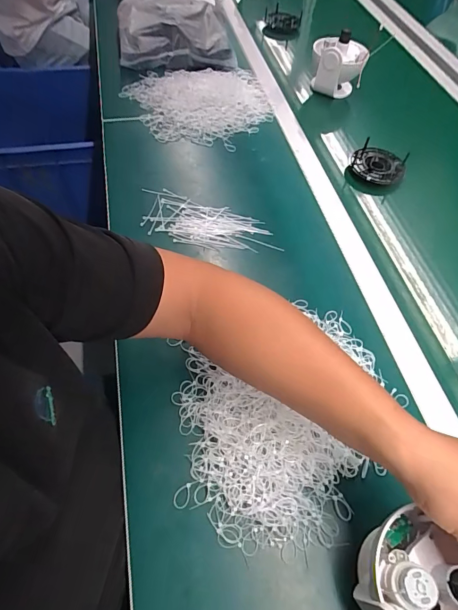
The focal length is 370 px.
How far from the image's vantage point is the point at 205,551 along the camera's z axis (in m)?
0.35

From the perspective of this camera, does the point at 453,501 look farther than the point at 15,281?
Yes

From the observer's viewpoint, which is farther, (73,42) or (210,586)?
(73,42)

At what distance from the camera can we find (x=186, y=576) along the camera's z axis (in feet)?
1.13

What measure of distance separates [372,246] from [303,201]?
0.457 feet

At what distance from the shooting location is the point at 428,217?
832mm

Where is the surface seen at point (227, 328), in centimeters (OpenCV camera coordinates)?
(-0.2, 2.2, 34.2)

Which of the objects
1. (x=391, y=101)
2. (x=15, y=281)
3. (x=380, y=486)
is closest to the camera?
(x=15, y=281)

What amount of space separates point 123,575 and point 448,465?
0.31 metres

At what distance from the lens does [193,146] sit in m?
0.72

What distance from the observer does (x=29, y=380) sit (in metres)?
0.25

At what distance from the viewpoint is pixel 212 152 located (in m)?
0.71

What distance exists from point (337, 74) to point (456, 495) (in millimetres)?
842

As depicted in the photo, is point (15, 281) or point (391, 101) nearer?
point (15, 281)

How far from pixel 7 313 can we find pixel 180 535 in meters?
0.28

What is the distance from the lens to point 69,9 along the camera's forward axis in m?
1.20

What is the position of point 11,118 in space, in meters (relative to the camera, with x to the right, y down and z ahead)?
(-0.730, -0.626, 1.271)

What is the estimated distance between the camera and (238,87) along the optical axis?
796 millimetres

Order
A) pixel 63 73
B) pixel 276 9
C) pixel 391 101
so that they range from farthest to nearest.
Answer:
pixel 63 73
pixel 276 9
pixel 391 101

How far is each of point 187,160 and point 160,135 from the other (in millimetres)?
87

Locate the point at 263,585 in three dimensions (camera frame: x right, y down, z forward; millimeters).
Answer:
(33, 261, 341)

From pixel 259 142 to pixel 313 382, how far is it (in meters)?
0.58

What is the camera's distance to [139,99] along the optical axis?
0.78 meters
